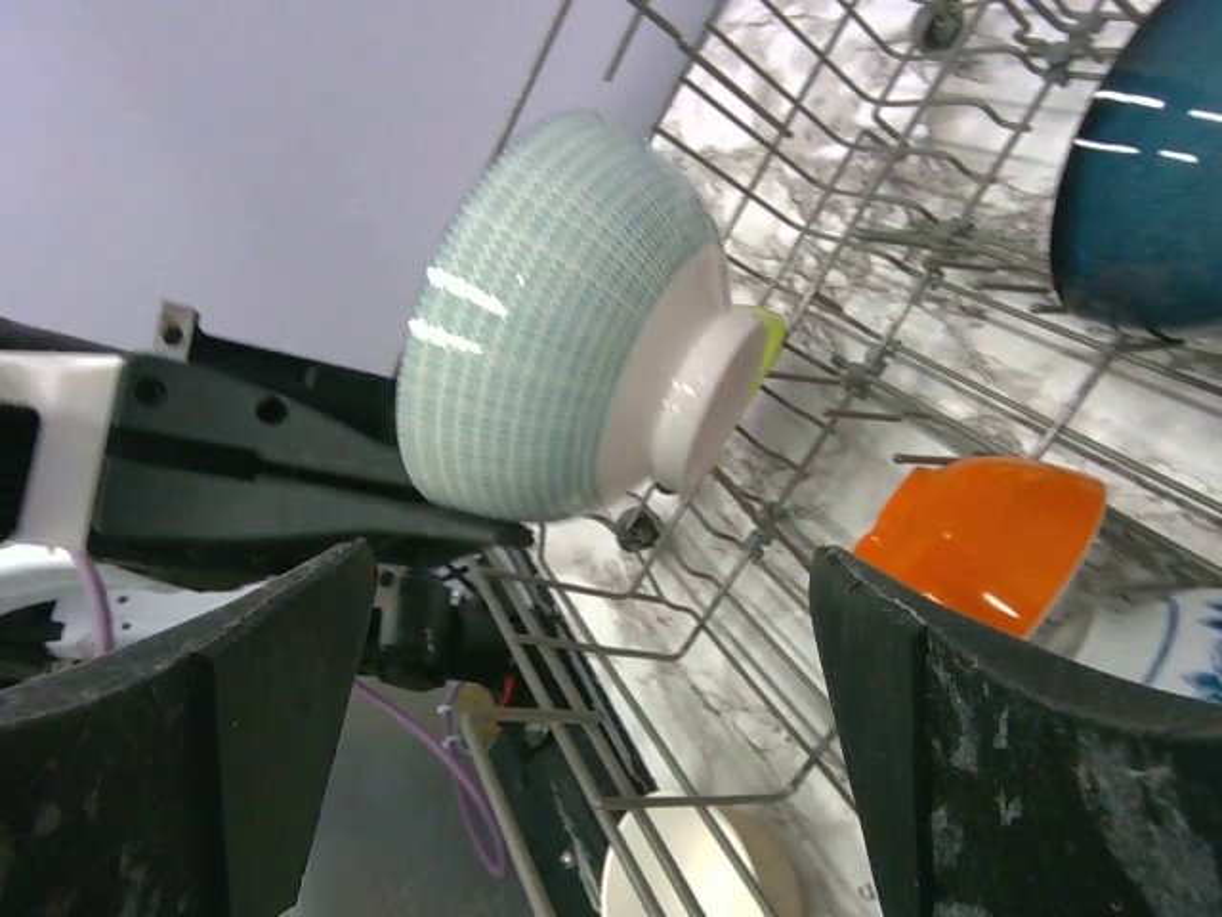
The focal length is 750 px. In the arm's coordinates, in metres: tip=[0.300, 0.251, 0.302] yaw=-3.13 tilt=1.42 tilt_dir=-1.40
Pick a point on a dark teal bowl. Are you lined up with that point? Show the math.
Dark teal bowl: at (1138, 199)
Spot straight below the gripper: (1092, 711)
Gap right in the image ≈ 0.096 m
Gap up in the image ≈ 0.123 m
Image right, in the arm's axes = (cos(yaw), sin(yaw)) = (cos(-3.13), sin(-3.13)) = (-1.000, -0.012)
Image up, in the arm's axes = (-sin(yaw), cos(yaw)) = (0.012, -1.000)
Move = gap right · image right + gap up · image up = 0.096 · (-1.000, -0.012) + 0.123 · (0.012, -1.000) = (-0.095, -0.124) m
Target = tip + move = (0.300, 0.251) + (-0.095, -0.124) = (0.205, 0.127) m
Distance to move = √((-0.095)² + (-0.124)²) = 0.156 m
Lined up (within 0.02 m)? 0.156 ≥ 0.02, so no
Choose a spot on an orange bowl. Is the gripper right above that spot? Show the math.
Orange bowl: at (990, 533)
Spot straight below the gripper: (1092, 711)
Gap right in the image ≈ 0.021 m (measured in the arm's xy plane; from this camera angle, the point appears left of the landing spot)
Gap up in the image ≈ 0.044 m
Image right, in the arm's axes = (cos(yaw), sin(yaw)) = (cos(-3.13), sin(-3.13)) = (-1.000, -0.012)
Image up, in the arm's axes = (-sin(yaw), cos(yaw)) = (0.012, -1.000)
Move = gap right · image right + gap up · image up = 0.021 · (-1.000, -0.012) + 0.044 · (0.012, -1.000) = (-0.020, -0.044) m
Target = tip + move = (0.300, 0.251) + (-0.020, -0.044) = (0.280, 0.207) m
Distance to move = √((-0.020)² + (-0.044)²) = 0.048 m
Lined up (within 0.02 m)? 0.048 ≥ 0.02, so no
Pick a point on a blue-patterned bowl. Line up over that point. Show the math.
Blue-patterned bowl: at (579, 363)
Spot straight below the gripper: (1092, 711)
Gap right in the image ≈ 0.007 m (measured in the arm's xy plane; from this camera angle, the point appears left of the landing spot)
Gap up in the image ≈ 0.041 m
Image right, in the arm's axes = (cos(yaw), sin(yaw)) = (cos(-3.13), sin(-3.13)) = (-1.000, -0.012)
Image up, in the arm's axes = (-sin(yaw), cos(yaw)) = (0.012, -1.000)
Move = gap right · image right + gap up · image up = 0.007 · (-1.000, -0.012) + 0.041 · (0.012, -1.000) = (-0.007, -0.041) m
Target = tip + move = (0.300, 0.251) + (-0.007, -0.041) = (0.293, 0.210) m
Distance to move = √((-0.007)² + (-0.041)²) = 0.042 m
Lined up before moving (within 0.02 m)? 0.042 ≥ 0.02, so no
